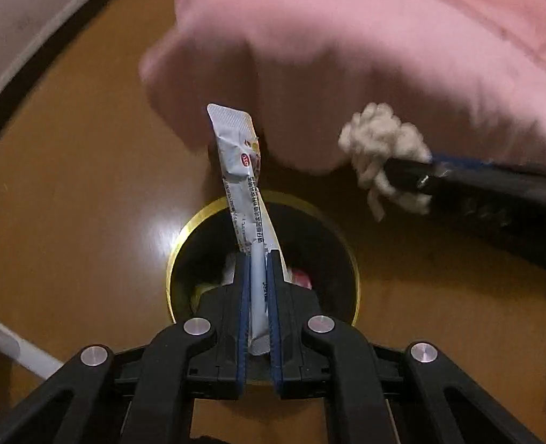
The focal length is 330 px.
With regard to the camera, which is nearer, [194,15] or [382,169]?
[382,169]

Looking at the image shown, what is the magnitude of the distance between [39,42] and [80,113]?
0.924 feet

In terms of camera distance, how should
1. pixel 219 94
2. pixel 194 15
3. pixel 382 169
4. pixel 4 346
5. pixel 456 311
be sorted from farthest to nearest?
pixel 456 311 > pixel 4 346 > pixel 219 94 > pixel 194 15 > pixel 382 169

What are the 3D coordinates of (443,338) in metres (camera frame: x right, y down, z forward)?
(0.390, 0.276, 0.652)

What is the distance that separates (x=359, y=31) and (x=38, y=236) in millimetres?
727

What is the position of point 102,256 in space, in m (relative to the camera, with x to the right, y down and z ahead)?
(-0.351, 0.080, 0.617)

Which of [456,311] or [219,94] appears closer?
[219,94]

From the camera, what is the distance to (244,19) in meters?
0.31

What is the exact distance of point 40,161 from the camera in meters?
0.66

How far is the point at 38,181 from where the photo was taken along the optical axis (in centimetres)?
63.9

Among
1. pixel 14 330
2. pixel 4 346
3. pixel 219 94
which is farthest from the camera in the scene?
pixel 14 330

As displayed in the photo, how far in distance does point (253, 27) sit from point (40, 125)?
71.1cm

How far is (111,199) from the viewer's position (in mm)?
664

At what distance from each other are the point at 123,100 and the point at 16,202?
0.39 meters

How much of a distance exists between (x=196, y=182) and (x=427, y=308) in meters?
0.60

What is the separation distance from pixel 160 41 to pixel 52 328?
2.815 feet

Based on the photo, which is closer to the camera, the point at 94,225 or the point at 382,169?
the point at 382,169

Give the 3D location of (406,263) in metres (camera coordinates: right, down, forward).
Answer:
(0.302, 0.099, 0.705)

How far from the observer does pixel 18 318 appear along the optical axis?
52.7cm

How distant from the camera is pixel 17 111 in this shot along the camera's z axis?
68.8 cm

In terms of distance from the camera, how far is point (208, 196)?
711 millimetres

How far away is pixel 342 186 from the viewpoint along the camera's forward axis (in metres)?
0.75

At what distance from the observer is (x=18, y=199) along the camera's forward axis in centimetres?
61.2
